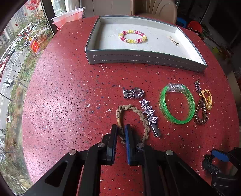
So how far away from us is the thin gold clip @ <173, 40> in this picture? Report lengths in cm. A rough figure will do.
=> Approx. 22 cm.
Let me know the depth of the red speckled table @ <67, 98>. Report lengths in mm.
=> Approx. 139 mm.
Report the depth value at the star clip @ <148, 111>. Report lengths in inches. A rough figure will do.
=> Approx. 5 in.
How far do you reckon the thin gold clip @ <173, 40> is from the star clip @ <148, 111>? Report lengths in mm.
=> Approx. 264 mm.
